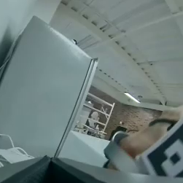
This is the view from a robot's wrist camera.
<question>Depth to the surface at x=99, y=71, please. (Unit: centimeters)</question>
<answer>563.7</answer>
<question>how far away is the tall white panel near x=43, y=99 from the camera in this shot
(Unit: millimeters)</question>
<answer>729</answer>
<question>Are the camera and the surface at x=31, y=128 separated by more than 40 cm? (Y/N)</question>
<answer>Y</answer>
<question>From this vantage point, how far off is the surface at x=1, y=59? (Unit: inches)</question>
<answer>27.7</answer>
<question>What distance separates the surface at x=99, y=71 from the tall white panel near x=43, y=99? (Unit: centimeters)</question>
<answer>507.6</answer>
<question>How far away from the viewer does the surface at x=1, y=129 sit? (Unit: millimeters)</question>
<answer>516</answer>
